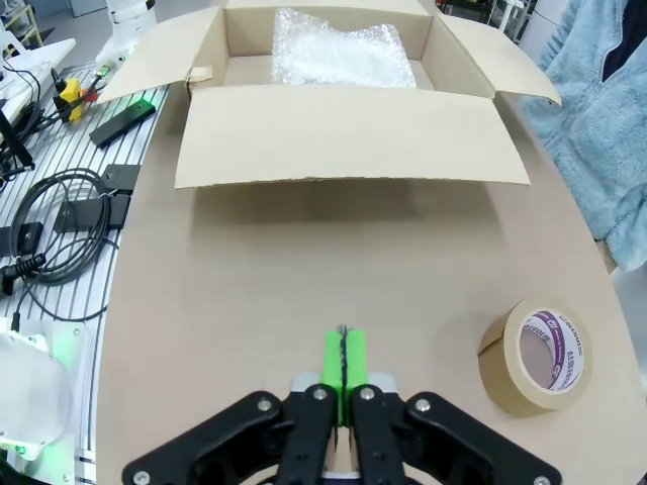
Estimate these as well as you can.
Query: Quick one: depth of the box located at column 344, row 136, in cm?
Result: 31.6
Query: Now find how far the box located at column 344, row 136 is from the brown tape roll located at column 536, row 356. In cm, please.
Result: 29.1
Query: Where along the depth axis is pixel column 211, row 411, counting from the camera, in cm?
Result: 27.3
